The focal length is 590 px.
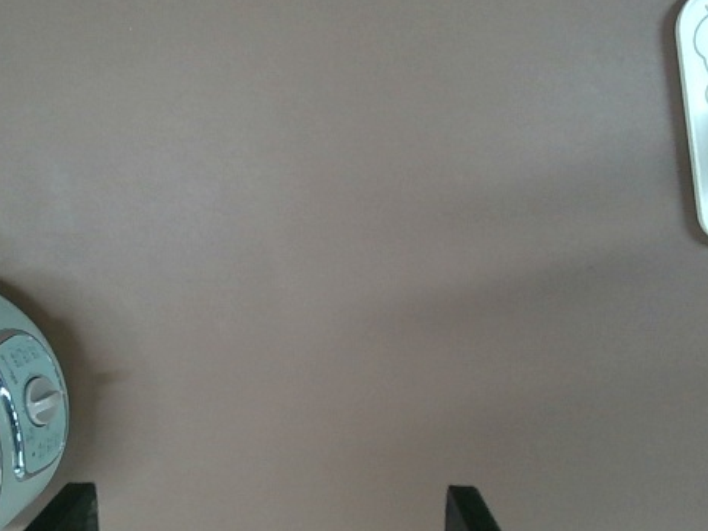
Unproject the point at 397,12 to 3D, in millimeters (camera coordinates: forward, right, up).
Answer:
(521, 36, 217)

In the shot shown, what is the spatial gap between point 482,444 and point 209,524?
27.7 cm

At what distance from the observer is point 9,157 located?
1.704ft

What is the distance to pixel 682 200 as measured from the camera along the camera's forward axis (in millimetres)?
547

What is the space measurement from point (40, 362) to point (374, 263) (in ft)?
0.99

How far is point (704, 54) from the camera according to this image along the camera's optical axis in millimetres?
532

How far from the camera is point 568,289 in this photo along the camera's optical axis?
1.810ft

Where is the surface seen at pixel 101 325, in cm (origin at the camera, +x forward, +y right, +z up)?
(53.8, -23.8, -5.7)

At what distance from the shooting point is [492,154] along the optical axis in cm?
53.7

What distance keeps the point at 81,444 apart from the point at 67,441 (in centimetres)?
1.4

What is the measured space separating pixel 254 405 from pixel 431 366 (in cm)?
17.0

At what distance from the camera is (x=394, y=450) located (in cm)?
56.1

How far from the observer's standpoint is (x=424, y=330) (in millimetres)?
550

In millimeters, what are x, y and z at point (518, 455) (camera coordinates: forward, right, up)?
(566, 155, -181)

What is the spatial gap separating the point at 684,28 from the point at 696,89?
0.05 metres

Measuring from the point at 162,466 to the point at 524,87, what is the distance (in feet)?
1.59

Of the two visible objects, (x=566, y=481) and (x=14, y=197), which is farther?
(x=566, y=481)

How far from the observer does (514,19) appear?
526mm

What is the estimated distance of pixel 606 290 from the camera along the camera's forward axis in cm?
55.3

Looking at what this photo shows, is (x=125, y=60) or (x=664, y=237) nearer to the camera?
(x=125, y=60)

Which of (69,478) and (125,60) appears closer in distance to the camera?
(125,60)
